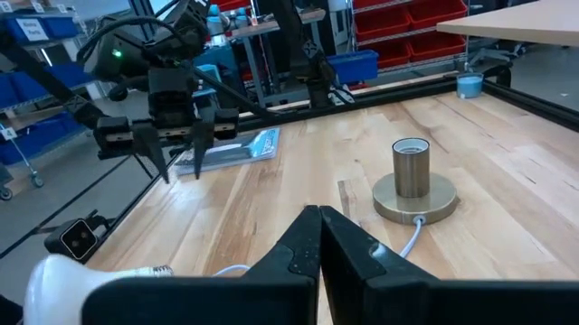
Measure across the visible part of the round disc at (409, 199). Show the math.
True size ~ 9.0 cm
Endpoints: (374, 199), (458, 199)
Apparent size = 458 - 374 = 84 px
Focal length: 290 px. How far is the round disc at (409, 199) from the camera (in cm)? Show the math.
Depth = focal length * true size / apparent size = 290 * 9.0 / 84 = 31.1 cm
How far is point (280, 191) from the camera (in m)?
0.44
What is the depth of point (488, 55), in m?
2.72
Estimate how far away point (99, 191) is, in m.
2.32
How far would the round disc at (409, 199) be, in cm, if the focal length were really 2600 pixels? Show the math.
Depth = focal length * true size / apparent size = 2600 * 9.0 / 84 = 278.6 cm
